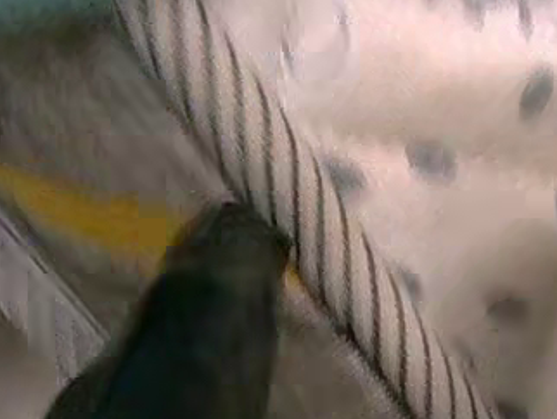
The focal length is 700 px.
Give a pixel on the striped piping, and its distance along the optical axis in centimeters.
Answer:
[352, 277], 9.7 centimeters

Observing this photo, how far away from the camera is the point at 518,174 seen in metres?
0.107

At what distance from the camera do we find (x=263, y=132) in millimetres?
94

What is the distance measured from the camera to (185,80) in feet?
0.284

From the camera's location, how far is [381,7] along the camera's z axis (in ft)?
0.328

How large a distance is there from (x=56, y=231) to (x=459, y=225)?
0.060 m

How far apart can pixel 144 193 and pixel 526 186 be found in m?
0.057

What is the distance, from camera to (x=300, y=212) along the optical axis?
95mm

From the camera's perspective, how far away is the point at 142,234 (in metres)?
0.103

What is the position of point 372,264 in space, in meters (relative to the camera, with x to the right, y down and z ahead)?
(0.013, 0.008, 0.098)

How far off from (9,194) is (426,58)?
0.064m

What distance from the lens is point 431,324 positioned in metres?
0.102

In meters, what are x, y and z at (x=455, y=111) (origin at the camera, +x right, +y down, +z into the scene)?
(0.027, -0.015, 0.104)

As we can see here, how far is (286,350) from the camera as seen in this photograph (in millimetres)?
101

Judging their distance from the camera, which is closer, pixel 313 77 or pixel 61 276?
pixel 313 77

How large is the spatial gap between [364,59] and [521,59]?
2.7 centimetres

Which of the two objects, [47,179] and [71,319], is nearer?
[47,179]
